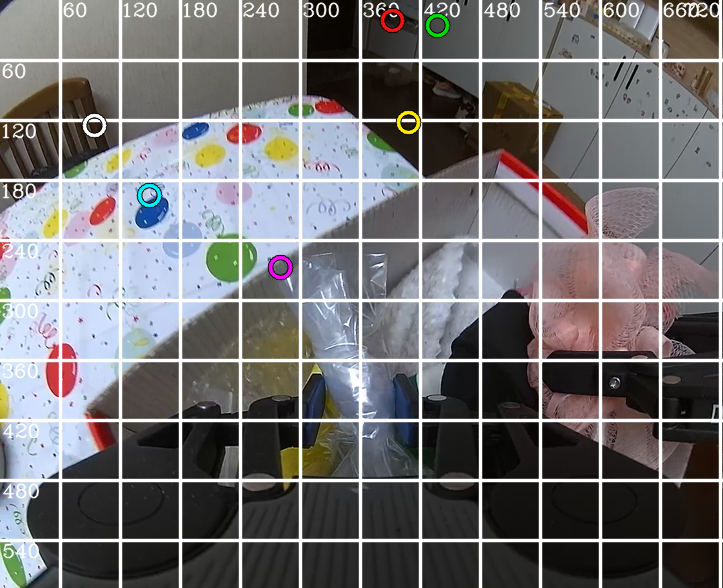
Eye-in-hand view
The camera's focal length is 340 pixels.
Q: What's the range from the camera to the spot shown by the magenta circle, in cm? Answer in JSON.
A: {"estimate_cm": 13.2}
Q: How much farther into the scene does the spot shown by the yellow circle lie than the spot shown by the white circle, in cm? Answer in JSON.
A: {"estimate_cm": 109.5}
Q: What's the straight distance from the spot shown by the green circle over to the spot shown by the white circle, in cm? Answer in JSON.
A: {"estimate_cm": 199.3}
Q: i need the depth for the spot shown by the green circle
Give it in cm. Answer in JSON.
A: {"estimate_cm": 157.0}
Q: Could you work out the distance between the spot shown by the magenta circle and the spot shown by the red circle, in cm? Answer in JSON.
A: {"estimate_cm": 272.2}
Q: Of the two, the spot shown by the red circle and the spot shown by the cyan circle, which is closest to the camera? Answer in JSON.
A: {"estimate": "spot shown by the cyan circle"}
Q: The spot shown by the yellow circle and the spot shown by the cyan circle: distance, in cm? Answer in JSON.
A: {"estimate_cm": 176.1}
